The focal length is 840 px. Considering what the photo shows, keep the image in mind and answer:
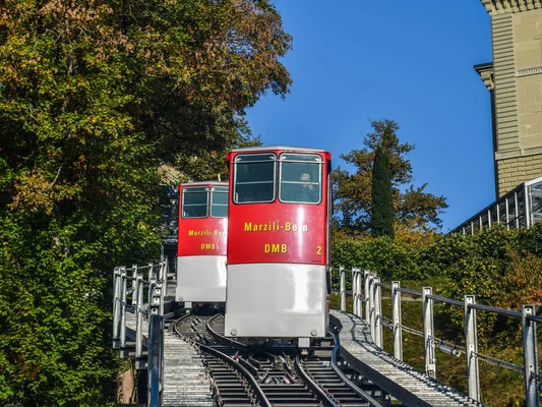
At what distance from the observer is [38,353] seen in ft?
65.5

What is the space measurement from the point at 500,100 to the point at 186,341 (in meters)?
32.7

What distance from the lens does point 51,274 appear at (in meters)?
21.0

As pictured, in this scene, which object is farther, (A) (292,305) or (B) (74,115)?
(B) (74,115)

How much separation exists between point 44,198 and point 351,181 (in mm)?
37111

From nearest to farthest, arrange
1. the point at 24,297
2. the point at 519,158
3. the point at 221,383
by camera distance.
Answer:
the point at 221,383 → the point at 24,297 → the point at 519,158

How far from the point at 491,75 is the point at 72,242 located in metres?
43.3

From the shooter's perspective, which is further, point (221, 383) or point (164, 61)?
point (164, 61)

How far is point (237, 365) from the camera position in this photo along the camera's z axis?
1516cm

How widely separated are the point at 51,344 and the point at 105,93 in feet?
20.9

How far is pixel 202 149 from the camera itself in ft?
112

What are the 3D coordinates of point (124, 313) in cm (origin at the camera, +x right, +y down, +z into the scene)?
(-303, 228, 1745)

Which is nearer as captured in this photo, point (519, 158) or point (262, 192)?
point (262, 192)

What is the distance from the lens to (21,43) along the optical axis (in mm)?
20269

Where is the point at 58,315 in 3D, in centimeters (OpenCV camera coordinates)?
(-523, 276, 2074)

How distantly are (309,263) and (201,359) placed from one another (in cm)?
274

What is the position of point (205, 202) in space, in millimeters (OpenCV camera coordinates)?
(-1892, -15, 24501)

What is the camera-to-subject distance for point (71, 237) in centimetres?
2278

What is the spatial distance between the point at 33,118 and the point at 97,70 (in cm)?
360

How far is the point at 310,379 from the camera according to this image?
45.8 feet

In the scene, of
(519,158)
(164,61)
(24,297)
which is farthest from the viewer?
(519,158)

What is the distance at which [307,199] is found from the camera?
15968 millimetres

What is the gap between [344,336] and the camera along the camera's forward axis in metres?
16.6
